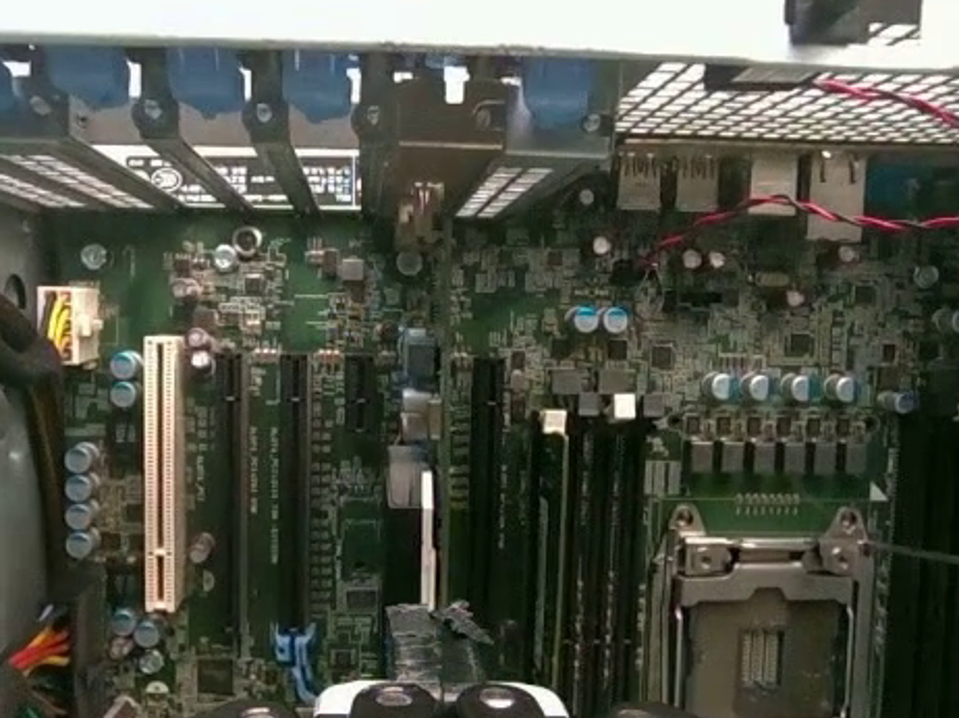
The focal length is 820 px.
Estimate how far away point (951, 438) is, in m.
0.269
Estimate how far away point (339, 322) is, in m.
0.263
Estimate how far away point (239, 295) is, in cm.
26.1
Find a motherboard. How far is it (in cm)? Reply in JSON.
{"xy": [549, 420], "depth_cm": 24.7}
